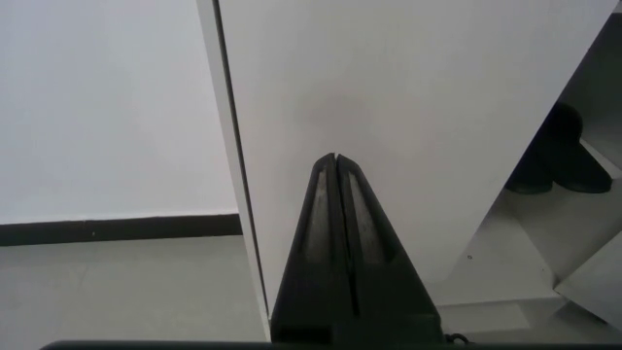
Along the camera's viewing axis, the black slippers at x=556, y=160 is 41.5cm out.
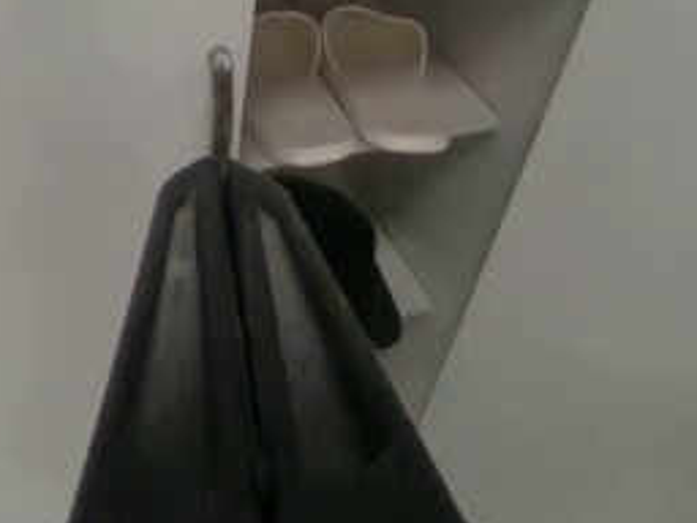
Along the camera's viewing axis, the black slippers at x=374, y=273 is 87.4cm out.
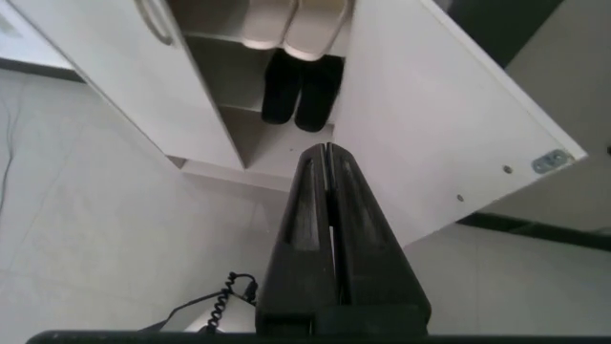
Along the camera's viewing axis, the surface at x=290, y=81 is 77.7cm out.
